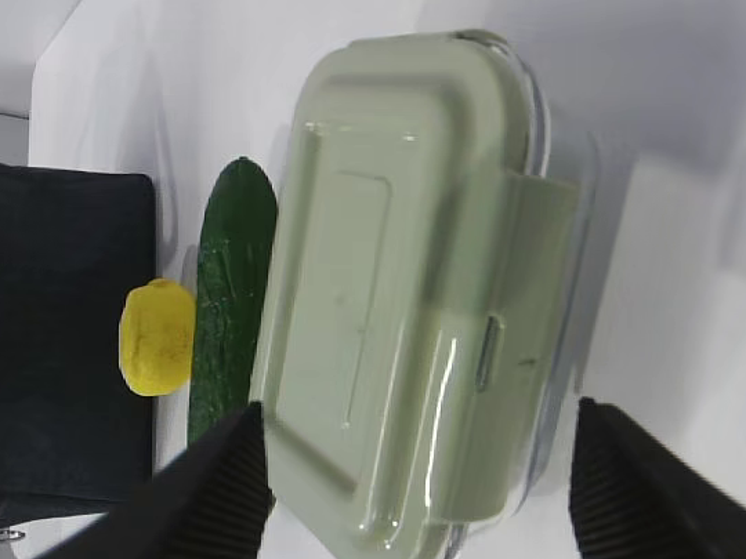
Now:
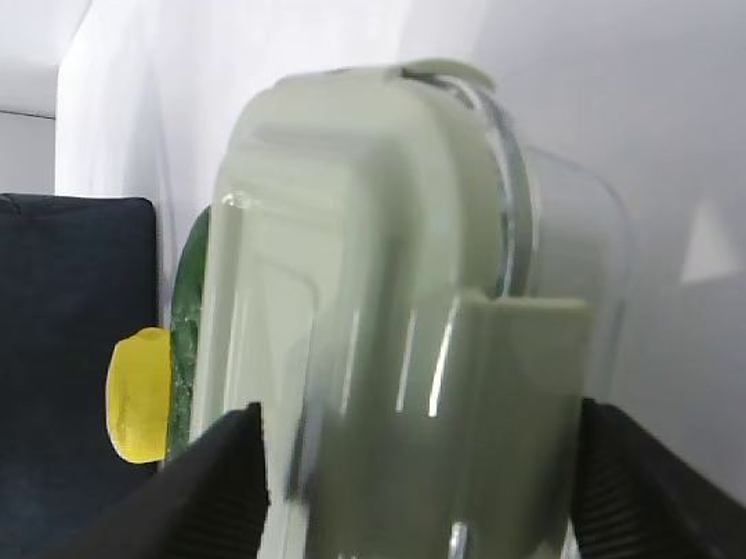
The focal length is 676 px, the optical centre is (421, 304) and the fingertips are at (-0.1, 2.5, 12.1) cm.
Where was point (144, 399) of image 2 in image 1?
[157, 336]
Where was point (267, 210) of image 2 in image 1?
[344, 133]
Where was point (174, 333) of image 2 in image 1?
[201, 265]
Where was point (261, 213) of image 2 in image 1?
[338, 136]
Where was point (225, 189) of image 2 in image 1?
[304, 121]
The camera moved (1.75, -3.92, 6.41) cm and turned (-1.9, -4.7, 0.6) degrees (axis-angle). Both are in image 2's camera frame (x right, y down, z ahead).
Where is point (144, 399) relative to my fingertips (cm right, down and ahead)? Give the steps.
In image 1: (157, 336)
Lens distortion: small
With the camera's turn undone = (157, 336) rotated by (1.9, 4.7, -0.6) degrees = (220, 315)
Shift in y = 315 - 399 = -84 px
Pixels from centre = 315 - 304 = 11 px
Depth = (focal length * move down - pixels from centre * move ahead) / shift = (676 * (-3.92) - 11 * 6.41) / (-84) = (-2649.92 - 70.51) / (-84) = -2720.43 / (-84) = 32.4 cm
Right of the camera = (x - centre x) * depth / focal length = (144 - 421) * 32.4 / 676 = -13.3 cm
Down from the camera = (y - centre y) * depth / focal length = (399 - 304) * 32.4 / 676 = 4.6 cm
From the fingertips = (right, down, depth) - fingertips = (-13.3, 4.6, 32.4) - (-0.1, 2.5, 12.1) = (-13.2, 2.1, 20.3) cm
Between the fingers? no
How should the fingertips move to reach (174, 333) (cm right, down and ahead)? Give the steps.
In image 1: (201, 265)
Lens distortion: small
With the camera's turn undone = (201, 265) rotated by (1.9, 4.7, -0.6) degrees = (260, 246)
Shift in y = 246 - 333 = -87 px
Pixels from centre = 246 - 304 = -58 px
Depth = (focal length * move down - pixels from centre * move ahead) / shift = (676 * (-3.92) - (-58) * 6.41) / (-87) = (-2649.92 - (-371.78)) / (-87) = -2278.14 / (-87) = 26.2 cm
Right of the camera = (x - centre x) * depth / focal length = (174 - 421) * 26.2 / 676 = -9.6 cm
Down from the camera = (y - centre y) * depth / focal length = (333 - 304) * 26.2 / 676 = 1.1 cm
From the fingertips = (right, down, depth) - fingertips = (-9.6, 1.1, 26.2) - (-0.1, 2.5, 12.1) = (-9.5, -1.4, 14.1) cm
Between the fingers? no
